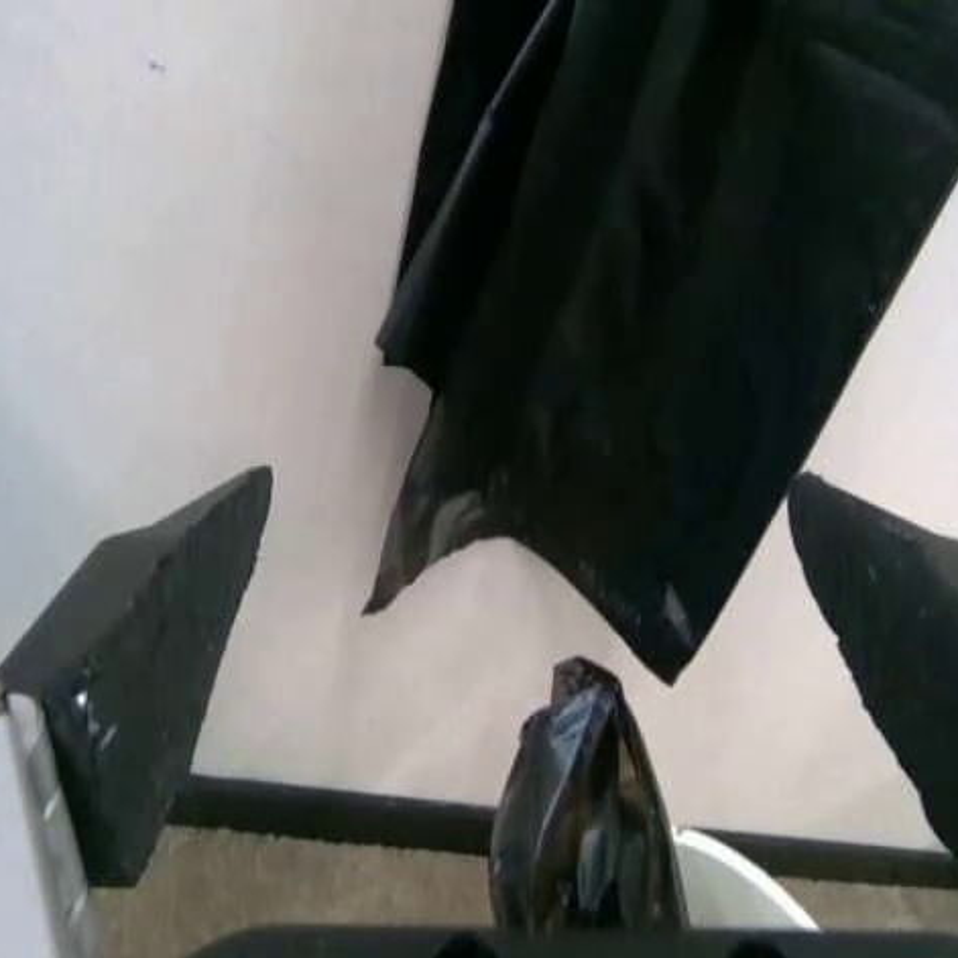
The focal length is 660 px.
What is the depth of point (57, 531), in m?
0.475
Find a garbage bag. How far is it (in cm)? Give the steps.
Location: (666, 245)
Endpoints: (407, 237), (862, 343)
Span in pixels = √((862 − 407)² + (343 − 237)²) = 467 px
Actual span ≈ 28.5 cm
Depth = focal length × actual span / span in pixels = 660 × 28.5 / 467 = 40.3 cm
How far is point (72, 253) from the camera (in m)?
0.397
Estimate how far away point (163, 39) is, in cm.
35.8
